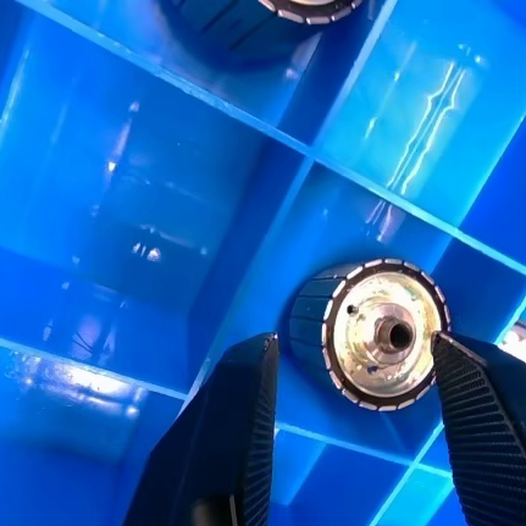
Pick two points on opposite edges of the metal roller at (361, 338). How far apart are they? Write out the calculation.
True size ≈ 3.7 cm
Edge pixels: (346, 396), (383, 258)
Apparent size = √((383 - 346)² + (396 - 258)²) = 143 px
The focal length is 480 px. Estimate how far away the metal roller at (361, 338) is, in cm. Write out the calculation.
Distance = focal length · true size / apparent size = 480 · 3.7 / 143 = 12.4 cm
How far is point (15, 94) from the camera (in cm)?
10.5
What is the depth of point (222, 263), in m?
0.121
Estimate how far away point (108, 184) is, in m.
0.117
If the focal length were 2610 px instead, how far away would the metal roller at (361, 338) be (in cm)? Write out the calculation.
Distance = focal length · true size / apparent size = 2610 · 3.7 / 143 = 67.5 cm
